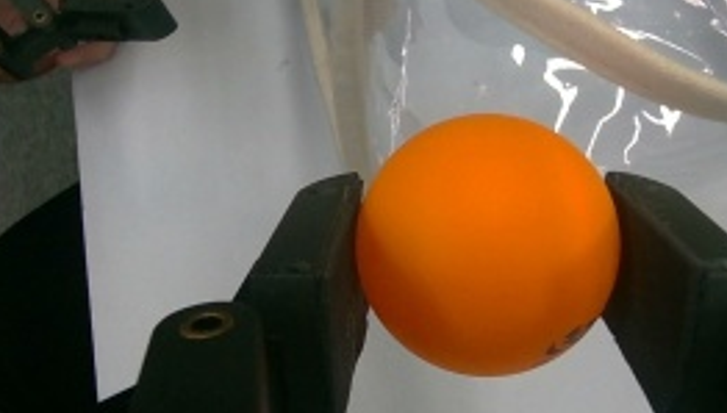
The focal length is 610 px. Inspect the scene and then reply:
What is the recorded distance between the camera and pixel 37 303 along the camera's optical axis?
0.47m

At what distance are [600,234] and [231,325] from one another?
55 mm

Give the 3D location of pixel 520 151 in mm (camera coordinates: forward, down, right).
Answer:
(92, -9, 25)

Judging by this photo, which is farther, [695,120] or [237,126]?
[237,126]

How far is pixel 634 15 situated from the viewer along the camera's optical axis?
1.023 ft

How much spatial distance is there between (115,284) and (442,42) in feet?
0.73

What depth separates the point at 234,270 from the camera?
0.33 meters

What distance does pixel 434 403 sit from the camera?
28.8 cm

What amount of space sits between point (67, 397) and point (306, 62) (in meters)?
0.30

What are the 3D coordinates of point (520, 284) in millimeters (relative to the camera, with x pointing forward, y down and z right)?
(85, 11, 23)

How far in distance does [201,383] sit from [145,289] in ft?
0.97

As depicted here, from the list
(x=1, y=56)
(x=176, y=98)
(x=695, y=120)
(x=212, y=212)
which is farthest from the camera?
(x=176, y=98)

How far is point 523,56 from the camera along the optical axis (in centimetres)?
32.2

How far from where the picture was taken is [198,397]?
0.208 feet

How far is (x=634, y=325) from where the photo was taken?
0.291 feet

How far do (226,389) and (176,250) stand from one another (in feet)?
0.96

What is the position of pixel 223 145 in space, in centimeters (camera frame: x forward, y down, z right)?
(35.4, -3.4, -7.7)

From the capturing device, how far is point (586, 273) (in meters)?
0.09

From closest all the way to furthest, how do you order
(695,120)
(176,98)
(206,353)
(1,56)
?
1. (206,353)
2. (1,56)
3. (695,120)
4. (176,98)

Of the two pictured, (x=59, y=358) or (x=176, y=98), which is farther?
(x=59, y=358)

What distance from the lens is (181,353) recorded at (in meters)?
0.07

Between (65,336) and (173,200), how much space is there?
18.4 cm

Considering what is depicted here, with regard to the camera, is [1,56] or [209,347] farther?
[1,56]
